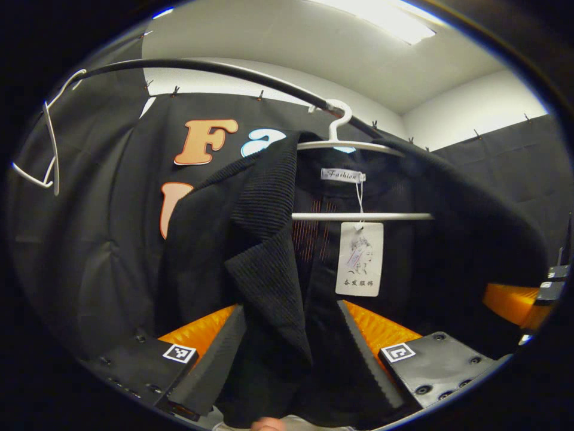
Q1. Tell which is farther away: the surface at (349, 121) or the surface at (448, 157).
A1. Of the surface at (349, 121) and the surface at (448, 157), the more remote from the camera is the surface at (448, 157).

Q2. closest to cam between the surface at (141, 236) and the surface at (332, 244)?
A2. Comparing the surface at (141, 236) with the surface at (332, 244), the nearer to the camera is the surface at (332, 244).

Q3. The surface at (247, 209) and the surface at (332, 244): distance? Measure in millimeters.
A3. The segment joining the surface at (247, 209) and the surface at (332, 244) has a length of 98 millimetres.

